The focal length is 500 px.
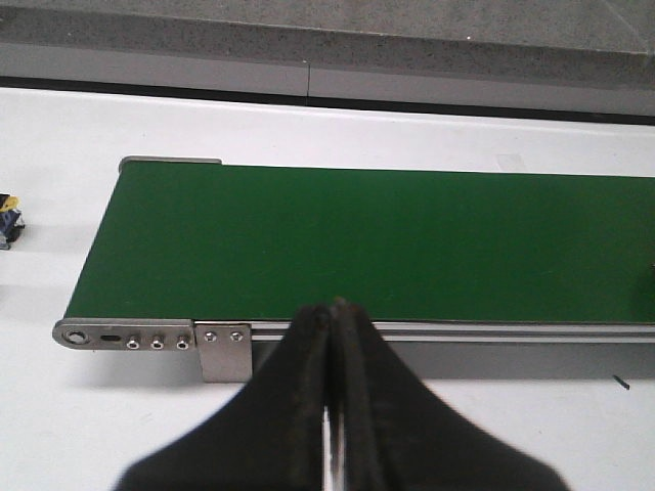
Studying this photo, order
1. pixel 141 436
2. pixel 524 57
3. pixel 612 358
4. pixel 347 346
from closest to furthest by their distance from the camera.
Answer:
1. pixel 347 346
2. pixel 141 436
3. pixel 612 358
4. pixel 524 57

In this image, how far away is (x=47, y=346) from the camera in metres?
0.359

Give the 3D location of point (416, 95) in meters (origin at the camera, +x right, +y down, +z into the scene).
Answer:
(0.105, -0.153, 0.603)

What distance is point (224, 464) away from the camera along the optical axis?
0.199 feet

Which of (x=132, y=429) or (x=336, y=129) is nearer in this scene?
(x=132, y=429)

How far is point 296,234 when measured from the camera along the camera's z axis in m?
0.361

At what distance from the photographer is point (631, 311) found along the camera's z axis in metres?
0.332

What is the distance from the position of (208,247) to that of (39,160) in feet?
0.863

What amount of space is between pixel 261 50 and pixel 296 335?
50.6 cm

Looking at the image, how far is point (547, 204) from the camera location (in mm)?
404

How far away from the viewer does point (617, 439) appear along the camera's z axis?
13.47 inches

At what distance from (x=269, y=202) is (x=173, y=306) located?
0.367 feet

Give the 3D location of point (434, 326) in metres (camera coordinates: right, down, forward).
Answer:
(0.067, 0.066, 0.317)

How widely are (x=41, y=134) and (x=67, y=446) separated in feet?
1.122

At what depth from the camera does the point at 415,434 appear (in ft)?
0.222

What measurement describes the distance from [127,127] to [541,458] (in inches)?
19.27

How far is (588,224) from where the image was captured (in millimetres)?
391

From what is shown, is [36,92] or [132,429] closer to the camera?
[132,429]

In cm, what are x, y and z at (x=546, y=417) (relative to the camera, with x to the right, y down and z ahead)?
(15.1, 13.5, 35.0)

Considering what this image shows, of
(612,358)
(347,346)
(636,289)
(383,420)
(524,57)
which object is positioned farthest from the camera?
(524,57)

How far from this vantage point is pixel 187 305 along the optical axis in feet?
1.016

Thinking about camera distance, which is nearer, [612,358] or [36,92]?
[612,358]

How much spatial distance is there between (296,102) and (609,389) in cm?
43.2
